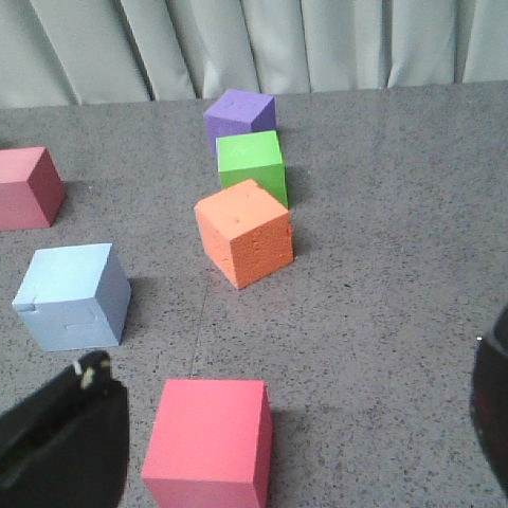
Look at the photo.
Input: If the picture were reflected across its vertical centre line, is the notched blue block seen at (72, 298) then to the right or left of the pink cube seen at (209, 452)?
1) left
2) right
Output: 2)
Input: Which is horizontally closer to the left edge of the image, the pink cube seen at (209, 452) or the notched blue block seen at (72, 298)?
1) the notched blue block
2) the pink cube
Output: 1)
